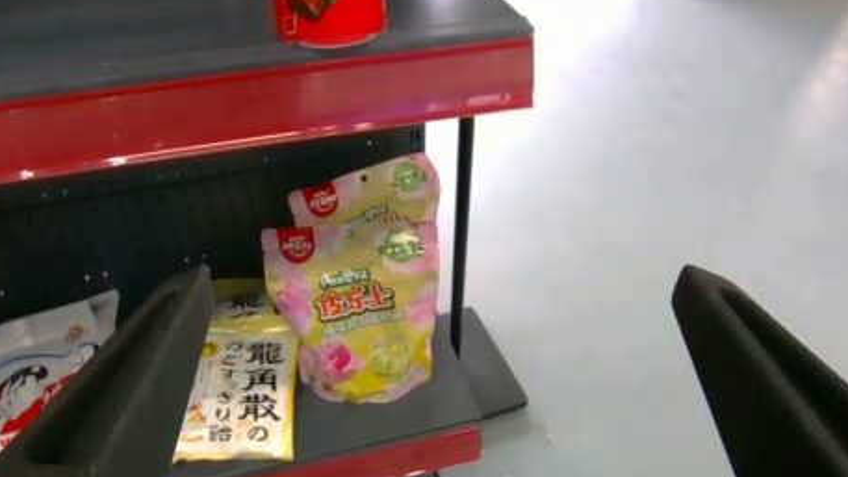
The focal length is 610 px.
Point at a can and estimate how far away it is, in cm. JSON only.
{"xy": [327, 4], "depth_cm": 32.5}
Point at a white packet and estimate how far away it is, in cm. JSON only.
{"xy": [21, 355], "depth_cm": 67.5}
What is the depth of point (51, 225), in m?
0.70
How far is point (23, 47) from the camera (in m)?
0.36
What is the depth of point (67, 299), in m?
0.78
